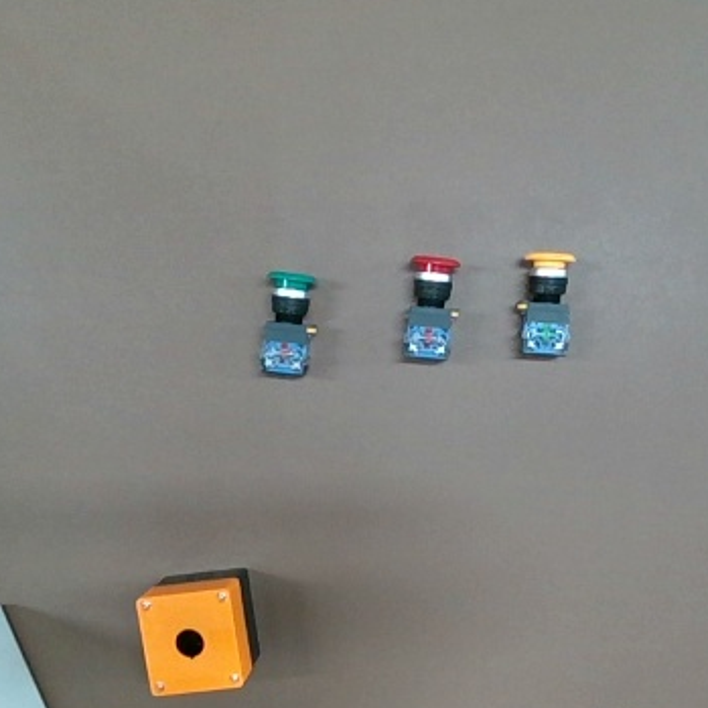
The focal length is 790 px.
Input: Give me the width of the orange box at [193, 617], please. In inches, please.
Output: About 3 in across.
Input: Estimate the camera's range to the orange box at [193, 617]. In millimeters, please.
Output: Approximately 589 mm.
